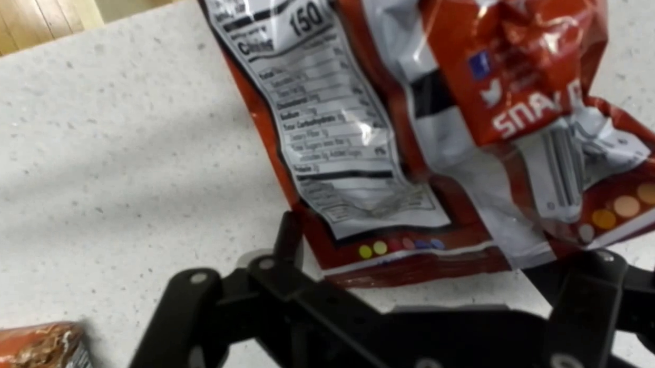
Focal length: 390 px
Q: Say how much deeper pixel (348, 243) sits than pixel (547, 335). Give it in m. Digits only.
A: 0.063
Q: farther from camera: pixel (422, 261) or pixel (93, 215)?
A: pixel (93, 215)
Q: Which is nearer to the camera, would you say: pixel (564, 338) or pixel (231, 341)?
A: pixel (564, 338)
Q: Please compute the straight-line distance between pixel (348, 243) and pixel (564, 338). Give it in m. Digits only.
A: 0.076
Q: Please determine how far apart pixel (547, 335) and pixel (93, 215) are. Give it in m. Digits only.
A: 0.191
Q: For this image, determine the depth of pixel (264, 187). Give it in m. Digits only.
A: 0.170
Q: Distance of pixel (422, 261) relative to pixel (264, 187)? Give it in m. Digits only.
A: 0.075
